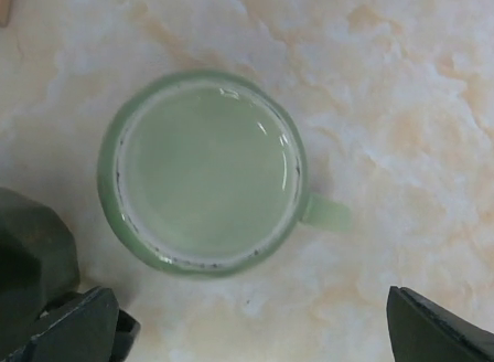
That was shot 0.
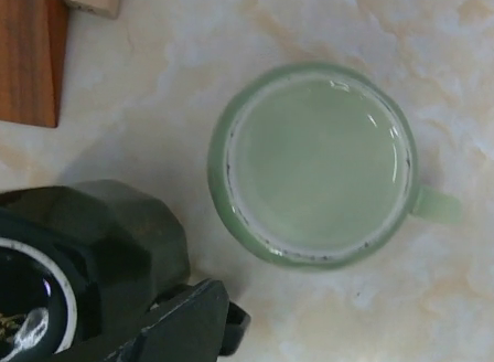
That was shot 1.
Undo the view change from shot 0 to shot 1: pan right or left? right
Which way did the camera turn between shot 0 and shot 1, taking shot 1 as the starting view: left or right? right
